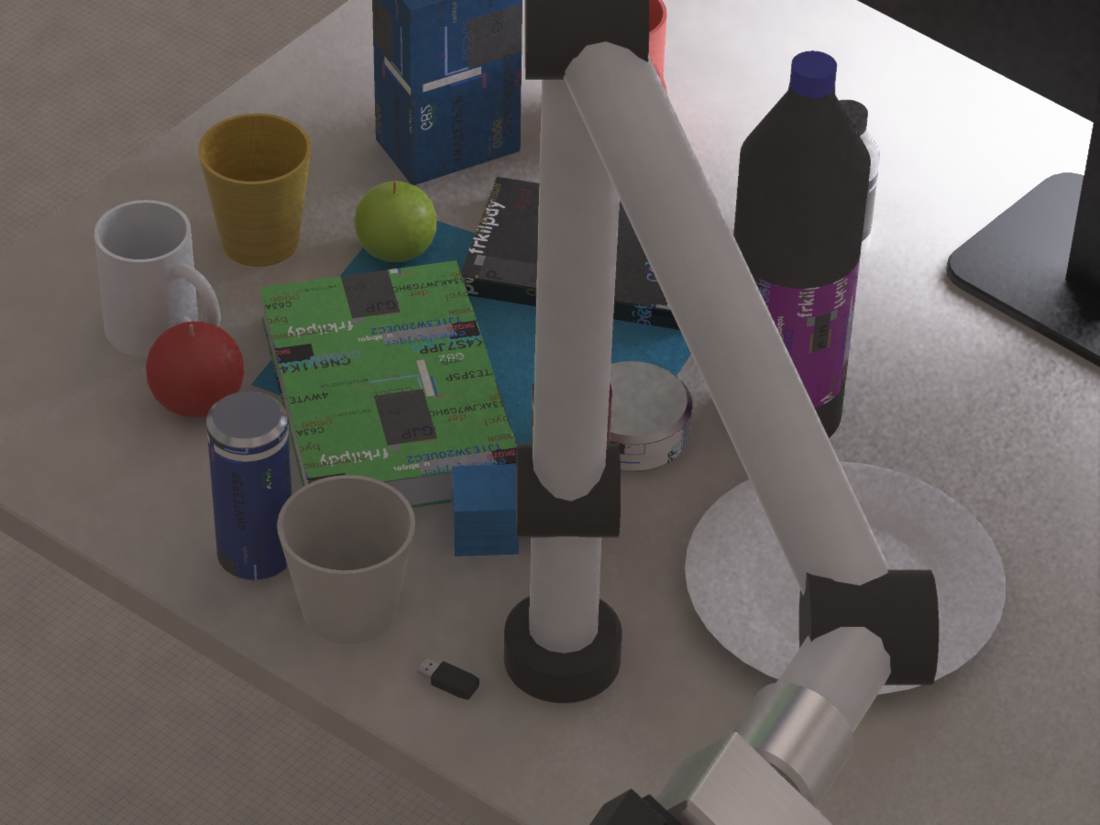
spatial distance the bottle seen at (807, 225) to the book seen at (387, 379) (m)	0.34
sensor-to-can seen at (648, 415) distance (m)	2.16
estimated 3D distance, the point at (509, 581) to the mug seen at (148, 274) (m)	0.35
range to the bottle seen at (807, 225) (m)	2.05
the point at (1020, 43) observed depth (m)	2.26
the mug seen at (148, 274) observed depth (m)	2.20
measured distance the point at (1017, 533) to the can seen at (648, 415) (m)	0.27
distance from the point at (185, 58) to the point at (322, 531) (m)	1.73
